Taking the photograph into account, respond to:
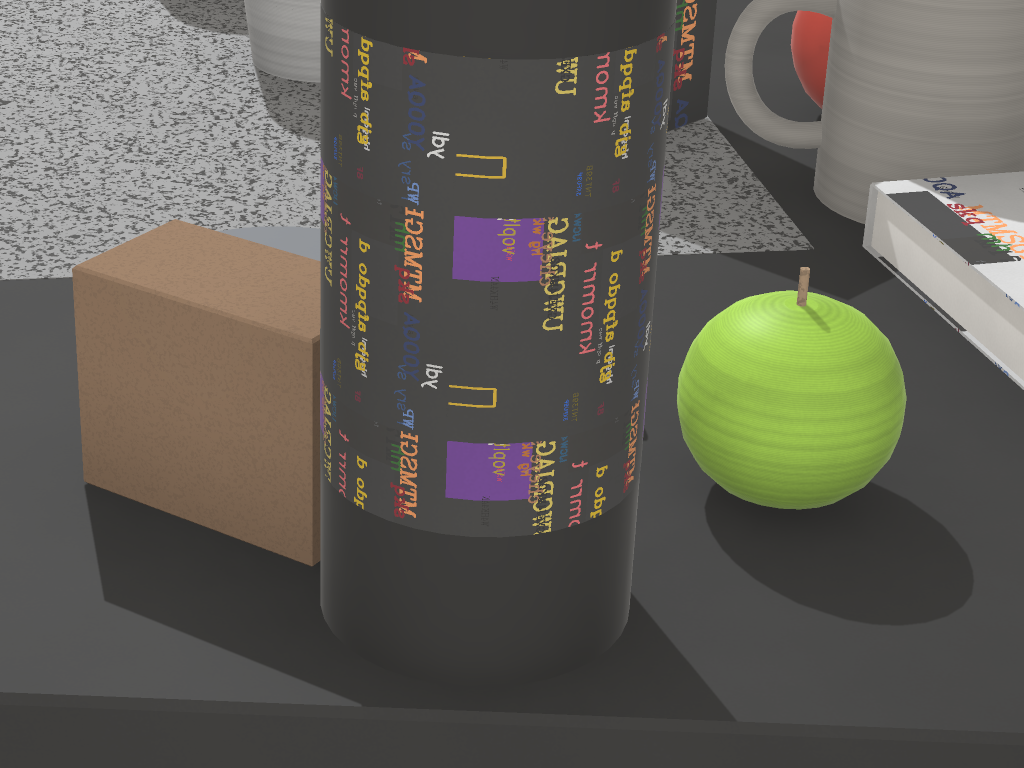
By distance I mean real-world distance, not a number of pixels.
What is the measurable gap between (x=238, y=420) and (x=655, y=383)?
15.4 cm

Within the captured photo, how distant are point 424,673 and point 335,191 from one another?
114 mm

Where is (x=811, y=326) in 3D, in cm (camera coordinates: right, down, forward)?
(7.7, -1.5, 54.3)

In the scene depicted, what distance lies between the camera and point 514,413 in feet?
1.498

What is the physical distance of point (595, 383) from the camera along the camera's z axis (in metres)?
0.462

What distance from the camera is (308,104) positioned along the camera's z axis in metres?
0.843

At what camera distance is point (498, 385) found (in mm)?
453

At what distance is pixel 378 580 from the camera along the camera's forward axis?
0.484 m

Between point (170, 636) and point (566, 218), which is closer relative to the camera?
point (566, 218)

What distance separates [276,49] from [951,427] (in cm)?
36.7

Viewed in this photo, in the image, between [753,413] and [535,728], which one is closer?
[535,728]

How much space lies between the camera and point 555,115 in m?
0.428

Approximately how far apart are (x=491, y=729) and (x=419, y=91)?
0.147 meters

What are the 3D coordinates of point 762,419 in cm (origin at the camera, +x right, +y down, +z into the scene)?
(6.3, 0.9, 53.7)

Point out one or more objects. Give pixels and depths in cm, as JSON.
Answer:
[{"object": "mug", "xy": [897, 92], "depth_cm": 72.8}]

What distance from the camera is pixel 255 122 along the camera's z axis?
82.2 cm

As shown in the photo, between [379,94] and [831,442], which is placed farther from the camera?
[831,442]

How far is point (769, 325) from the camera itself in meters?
0.544
